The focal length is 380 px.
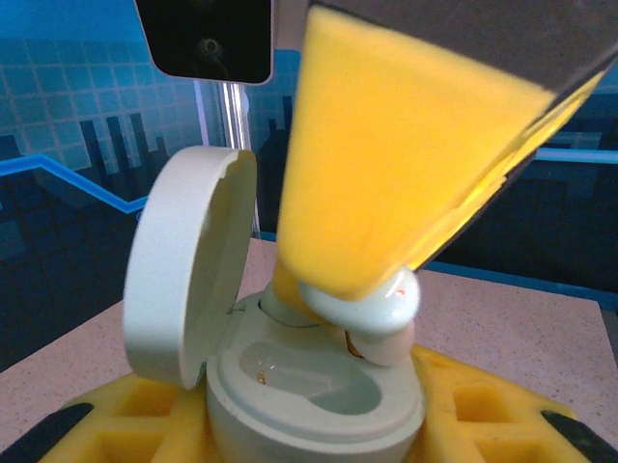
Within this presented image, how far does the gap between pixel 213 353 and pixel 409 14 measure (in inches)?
2.41

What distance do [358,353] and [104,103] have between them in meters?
0.633

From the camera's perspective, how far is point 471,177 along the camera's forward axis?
47 millimetres

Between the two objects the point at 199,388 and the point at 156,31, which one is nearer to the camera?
the point at 199,388

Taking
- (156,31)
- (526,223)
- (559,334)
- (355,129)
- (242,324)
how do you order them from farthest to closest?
(526,223) > (559,334) > (156,31) > (242,324) > (355,129)

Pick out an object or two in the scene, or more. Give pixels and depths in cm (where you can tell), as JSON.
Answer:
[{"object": "upright lid", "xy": [188, 259]}, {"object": "open charging case", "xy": [319, 396], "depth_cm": 6.3}]

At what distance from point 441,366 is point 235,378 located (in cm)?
4.1

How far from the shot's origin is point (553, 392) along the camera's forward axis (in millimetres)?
412

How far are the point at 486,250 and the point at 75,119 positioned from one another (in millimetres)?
690

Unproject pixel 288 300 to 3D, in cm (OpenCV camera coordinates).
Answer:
(-0.4, 1.3, 7.0)

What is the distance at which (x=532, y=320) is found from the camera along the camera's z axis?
0.526 m

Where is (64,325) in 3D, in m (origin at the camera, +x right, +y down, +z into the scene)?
(-0.367, 0.142, 0.558)

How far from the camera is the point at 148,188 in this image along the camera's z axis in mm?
660

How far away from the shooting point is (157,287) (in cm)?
5.0

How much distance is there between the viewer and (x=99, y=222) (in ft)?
1.933

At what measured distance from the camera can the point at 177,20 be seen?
0.117m

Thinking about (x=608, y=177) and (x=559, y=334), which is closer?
(x=559, y=334)

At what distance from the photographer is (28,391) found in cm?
45.8
